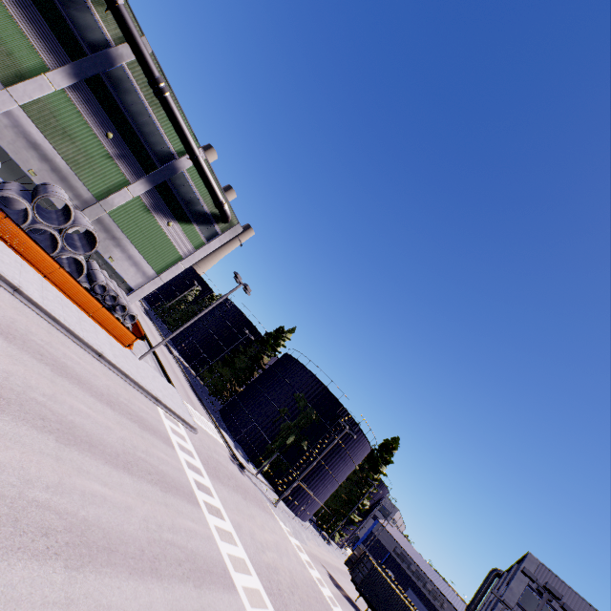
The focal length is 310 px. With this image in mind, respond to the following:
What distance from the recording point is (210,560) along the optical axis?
1166 centimetres

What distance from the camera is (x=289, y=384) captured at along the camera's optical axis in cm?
3928

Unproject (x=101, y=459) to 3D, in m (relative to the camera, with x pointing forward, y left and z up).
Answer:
(10.22, 6.82, -5.16)

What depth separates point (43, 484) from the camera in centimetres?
739

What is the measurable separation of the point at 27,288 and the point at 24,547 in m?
12.5

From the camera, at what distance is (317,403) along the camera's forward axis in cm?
3750

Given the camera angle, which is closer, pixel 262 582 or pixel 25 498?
pixel 25 498

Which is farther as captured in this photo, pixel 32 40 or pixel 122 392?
pixel 32 40

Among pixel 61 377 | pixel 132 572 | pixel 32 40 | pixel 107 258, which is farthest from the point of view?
pixel 107 258

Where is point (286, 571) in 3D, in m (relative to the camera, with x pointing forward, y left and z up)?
(18.69, 1.14, -16.26)

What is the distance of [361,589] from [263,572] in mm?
19395

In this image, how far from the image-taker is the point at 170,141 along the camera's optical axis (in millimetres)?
26453

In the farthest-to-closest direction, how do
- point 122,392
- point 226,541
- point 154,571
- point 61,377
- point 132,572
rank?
1. point 122,392
2. point 226,541
3. point 61,377
4. point 154,571
5. point 132,572

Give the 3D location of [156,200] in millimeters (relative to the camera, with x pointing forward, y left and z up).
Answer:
(27578, 13487, 9523)

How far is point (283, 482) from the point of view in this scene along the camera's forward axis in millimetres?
34500

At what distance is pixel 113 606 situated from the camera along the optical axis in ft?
21.9

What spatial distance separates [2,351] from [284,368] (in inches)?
1319

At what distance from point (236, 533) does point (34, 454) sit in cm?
1194

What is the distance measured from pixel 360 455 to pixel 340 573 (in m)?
12.4

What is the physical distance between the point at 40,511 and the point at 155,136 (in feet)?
90.4

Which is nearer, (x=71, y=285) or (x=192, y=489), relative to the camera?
(x=192, y=489)

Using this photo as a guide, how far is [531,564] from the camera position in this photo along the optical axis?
28.3 meters

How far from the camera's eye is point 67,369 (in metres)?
12.6
